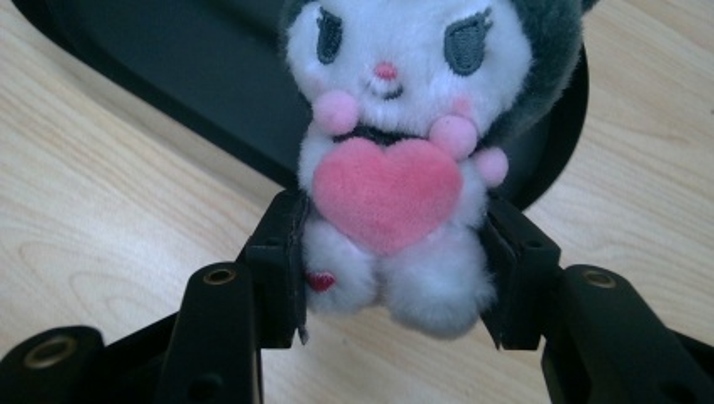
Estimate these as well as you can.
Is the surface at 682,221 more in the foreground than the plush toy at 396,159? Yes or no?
no

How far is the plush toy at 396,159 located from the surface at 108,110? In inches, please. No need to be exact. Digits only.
7

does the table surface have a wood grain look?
yes, the surface has a light wood grain pattern.

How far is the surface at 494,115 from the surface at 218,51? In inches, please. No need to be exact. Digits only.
7

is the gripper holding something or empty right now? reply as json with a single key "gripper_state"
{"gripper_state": "holding something"}

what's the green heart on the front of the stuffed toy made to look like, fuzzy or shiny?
it's fuzzy, but the heart is pink, not green

